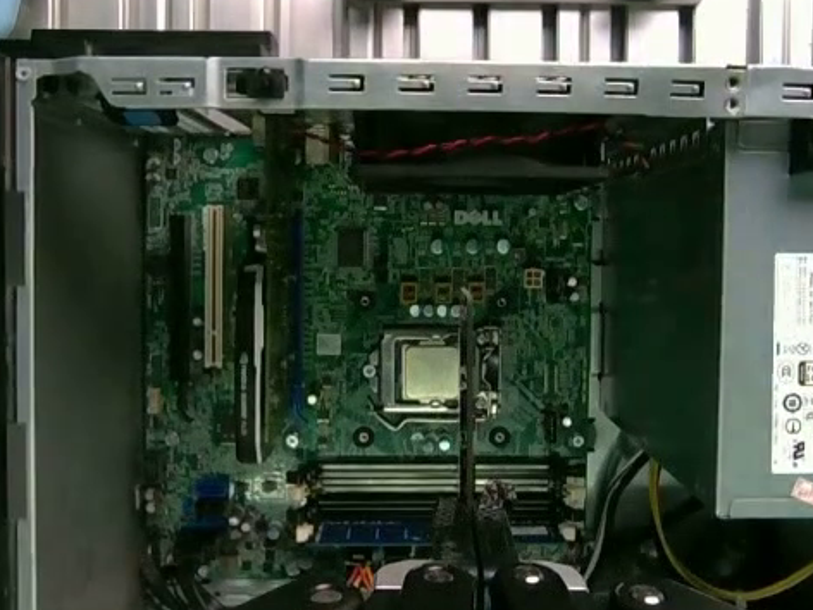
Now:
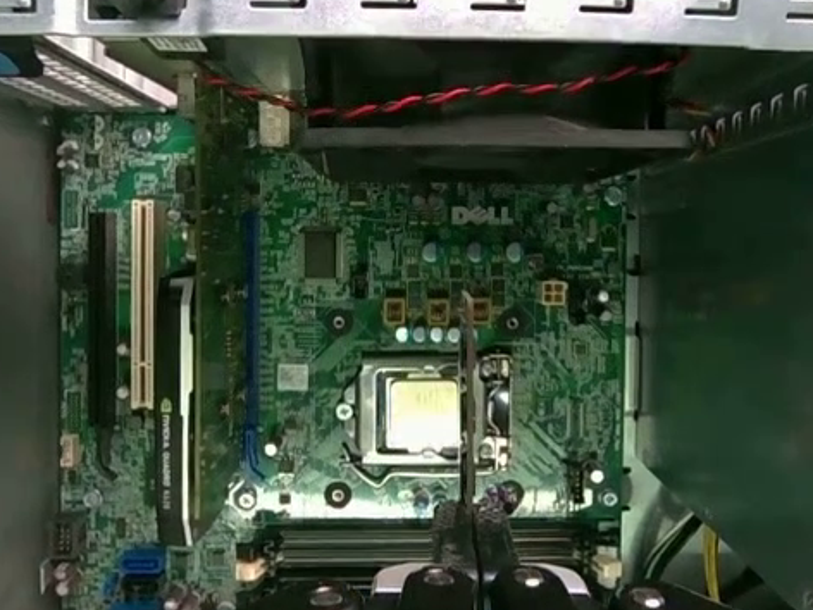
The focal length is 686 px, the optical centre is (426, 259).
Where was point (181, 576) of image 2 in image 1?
[241, 500]
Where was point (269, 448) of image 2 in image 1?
[311, 399]
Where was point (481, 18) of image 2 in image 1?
[474, 98]
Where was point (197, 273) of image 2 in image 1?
[266, 261]
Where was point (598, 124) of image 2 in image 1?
[552, 162]
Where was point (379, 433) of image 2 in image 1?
[397, 388]
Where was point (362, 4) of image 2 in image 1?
[399, 89]
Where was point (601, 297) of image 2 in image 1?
[571, 282]
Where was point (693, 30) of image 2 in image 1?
[610, 104]
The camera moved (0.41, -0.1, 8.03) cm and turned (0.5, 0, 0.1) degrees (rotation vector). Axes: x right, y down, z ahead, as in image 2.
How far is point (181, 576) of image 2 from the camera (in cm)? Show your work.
Same point in image 1: (241, 500)
Lens distortion: small
Corrected for the turn = (241, 500) rotated by (-0.5, 0, -0.1) degrees = (241, 507)
Shift in y = 507 − 576 = -69 px
Pixels from centre = 507 − 259 = 248 px
Depth = (focal length × move down − pixels from centre × move ahead) ÷ shift = (686 × (-0.1) − 248 × 8.03) ÷ (-69) = (-68.6 − 1991.44) ÷ (-69) = -2060.04 ÷ (-69) = 29.9 cm
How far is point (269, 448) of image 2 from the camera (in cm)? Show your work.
Same point in image 1: (311, 399)
Lens distortion: small
Corrected for the turn = (311, 399) rotated by (-0.5, 0, -0.1) degrees = (311, 405)
Shift in y = 405 − 448 = -43 px
Pixels from centre = 405 − 259 = 146 px
Depth = (focal length × move down − pixels from centre × move ahead) ÷ shift = (686 × (-0.1) − 146 × 8.03) ÷ (-43) = (-68.6 − 1172.38) ÷ (-43) = -1240.98 ÷ (-43) = 28.9 cm
